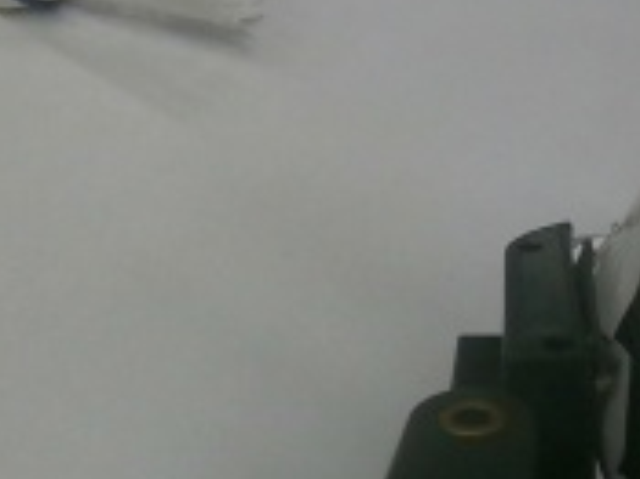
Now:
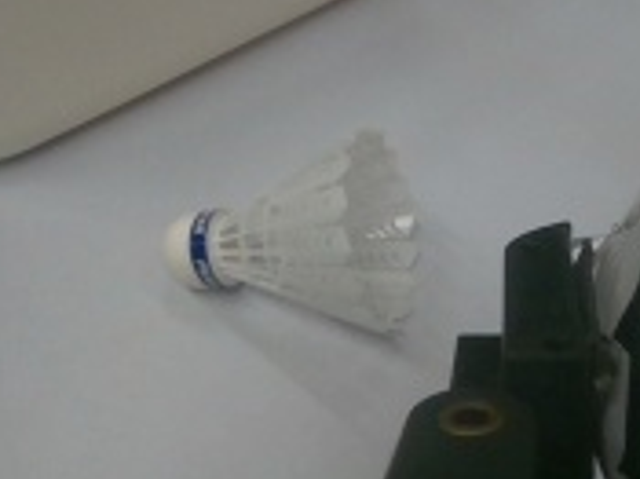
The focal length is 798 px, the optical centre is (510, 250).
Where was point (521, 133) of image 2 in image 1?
out of view
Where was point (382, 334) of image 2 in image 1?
[228, 40]
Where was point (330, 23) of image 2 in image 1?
out of view
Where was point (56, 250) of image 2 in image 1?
out of view
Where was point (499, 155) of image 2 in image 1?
out of view
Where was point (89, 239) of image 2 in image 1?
out of view
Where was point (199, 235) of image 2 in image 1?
out of view
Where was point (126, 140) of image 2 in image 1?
out of view
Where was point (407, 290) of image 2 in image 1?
out of view
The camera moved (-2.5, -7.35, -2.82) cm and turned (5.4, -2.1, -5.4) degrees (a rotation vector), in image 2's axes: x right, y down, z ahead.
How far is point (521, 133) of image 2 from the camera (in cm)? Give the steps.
Match in image 1: out of view, so can't triangulate
Depth ~ 33.2 cm
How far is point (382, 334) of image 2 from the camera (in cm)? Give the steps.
Match in image 1: (228, 40)
Lens distortion: small
Corrected for the turn = (228, 40) rotated by (-5.4, 2.1, 5.4) degrees = (283, 97)
Parallax in y = 97 - 334 = -237 px
Pixels from centre = 97 - 250 = -153 px
Depth = (focal length * move down - pixels from centre * move ahead) / parallax = (798 * (-7.35) - (-153) * (-2.82)) / (-237) = (-5865.3 - 431.46) / (-237) = -6296.76 / (-237) = 26.6 cm
